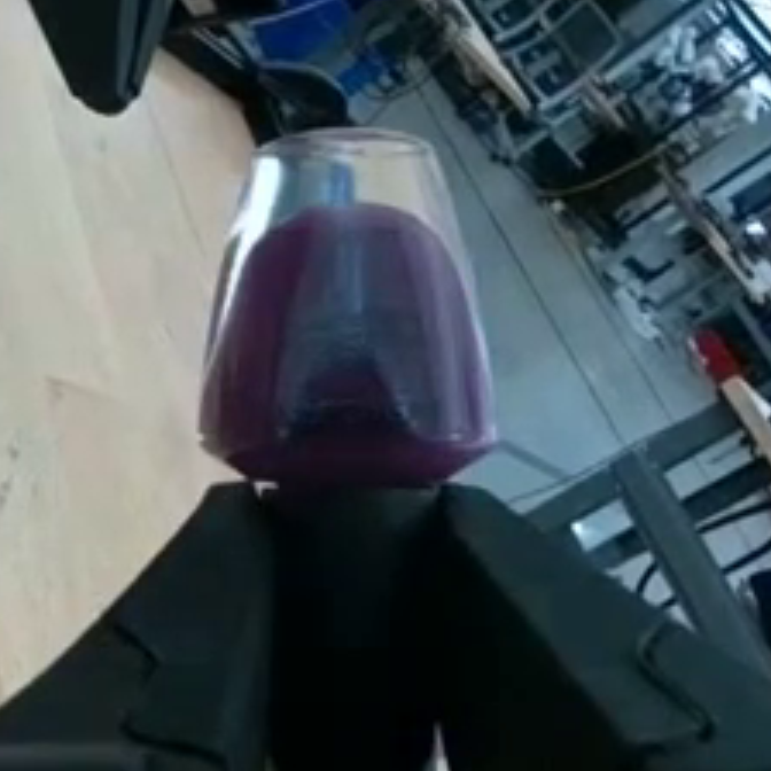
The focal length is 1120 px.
The physical width of the glossy purple bottle at column 349, row 370 comes out to 22 millimetres.
From one end to the other, the glossy purple bottle at column 349, row 370 is roughly 32 millimetres.
From the look of it, the glossy purple bottle at column 349, row 370 is 93 millimetres from the camera.
